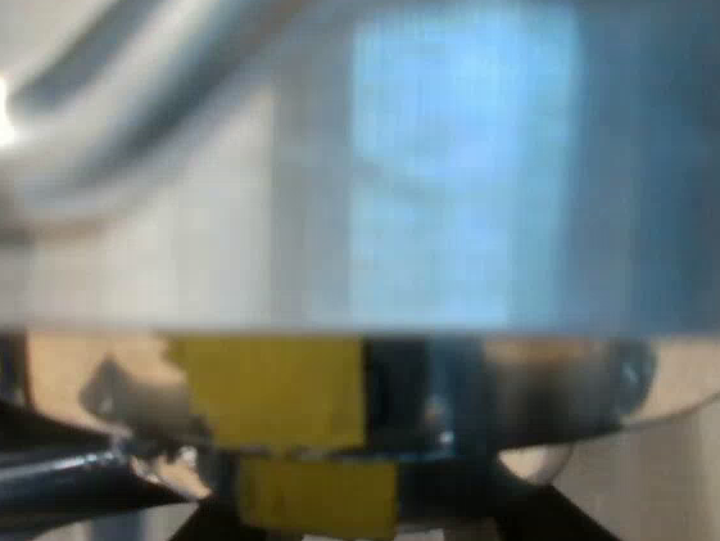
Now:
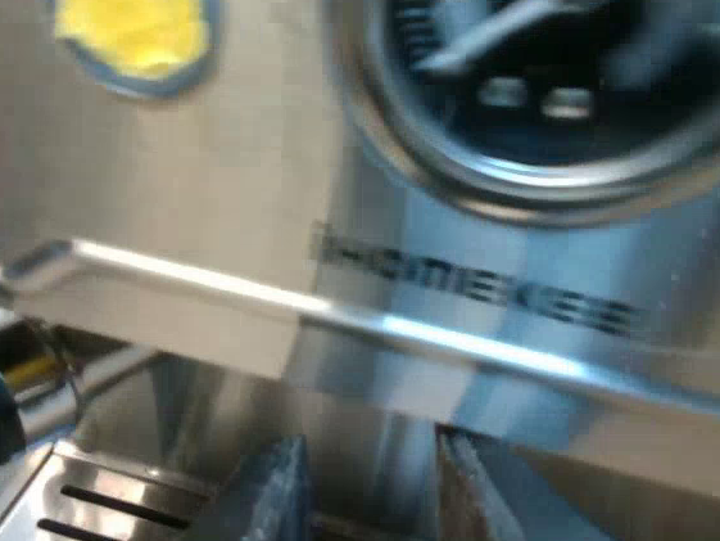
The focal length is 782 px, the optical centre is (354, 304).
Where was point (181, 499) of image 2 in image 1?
out of view
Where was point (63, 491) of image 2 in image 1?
out of view
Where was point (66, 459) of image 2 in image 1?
out of view
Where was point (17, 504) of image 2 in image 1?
out of view
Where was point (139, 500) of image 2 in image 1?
out of view
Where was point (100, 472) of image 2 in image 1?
out of view
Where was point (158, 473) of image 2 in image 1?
out of view
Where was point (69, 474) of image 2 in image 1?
out of view
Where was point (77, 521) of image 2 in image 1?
out of view
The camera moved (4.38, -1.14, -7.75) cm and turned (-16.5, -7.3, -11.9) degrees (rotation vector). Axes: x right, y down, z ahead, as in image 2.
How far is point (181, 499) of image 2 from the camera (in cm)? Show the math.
In image 1: out of view, so can't triangulate
Depth ≈ 30.1 cm
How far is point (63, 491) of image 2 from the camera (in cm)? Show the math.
In image 1: out of view, so can't triangulate
Depth ≈ 29.8 cm
